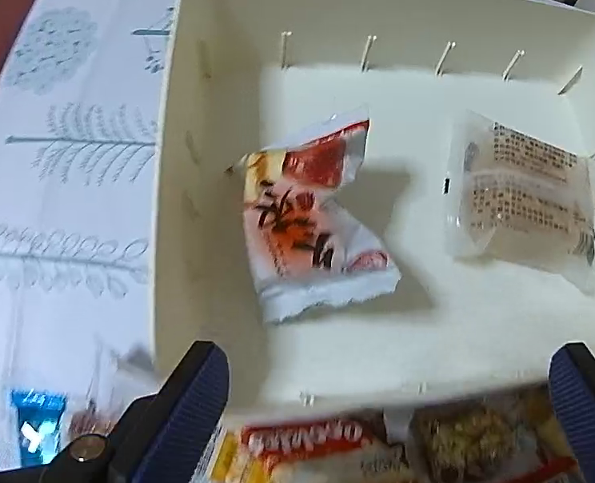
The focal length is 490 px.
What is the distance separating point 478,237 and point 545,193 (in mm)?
54

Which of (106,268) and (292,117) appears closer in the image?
(106,268)

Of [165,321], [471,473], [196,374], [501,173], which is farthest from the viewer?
[501,173]

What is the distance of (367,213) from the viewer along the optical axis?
0.313 m

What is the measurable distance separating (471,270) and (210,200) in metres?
0.173

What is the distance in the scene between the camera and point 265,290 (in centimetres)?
26.9

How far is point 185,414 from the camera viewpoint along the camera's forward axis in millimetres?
94

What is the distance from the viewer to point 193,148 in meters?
0.286

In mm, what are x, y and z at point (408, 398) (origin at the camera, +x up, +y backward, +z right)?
(-66, -196, 45)

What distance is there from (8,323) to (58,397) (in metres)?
0.063

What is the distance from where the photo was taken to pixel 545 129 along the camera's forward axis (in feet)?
1.147

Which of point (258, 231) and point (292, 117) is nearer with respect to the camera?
point (258, 231)

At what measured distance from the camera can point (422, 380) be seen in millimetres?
280

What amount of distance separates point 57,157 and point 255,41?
0.159 m

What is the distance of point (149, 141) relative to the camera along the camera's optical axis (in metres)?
0.320

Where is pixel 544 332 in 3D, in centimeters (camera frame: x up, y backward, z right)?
(-6.3, -29.5, 16.2)

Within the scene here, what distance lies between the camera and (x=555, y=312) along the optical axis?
300 mm

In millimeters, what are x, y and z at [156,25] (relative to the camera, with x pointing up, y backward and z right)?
(167, -352, -117)

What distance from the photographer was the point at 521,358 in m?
0.288

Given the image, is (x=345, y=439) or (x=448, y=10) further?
(x=448, y=10)

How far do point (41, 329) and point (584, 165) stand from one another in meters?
0.375

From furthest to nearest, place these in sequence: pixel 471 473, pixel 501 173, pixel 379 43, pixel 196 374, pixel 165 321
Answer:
pixel 379 43 > pixel 501 173 > pixel 471 473 > pixel 165 321 > pixel 196 374

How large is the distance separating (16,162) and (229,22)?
0.178 m
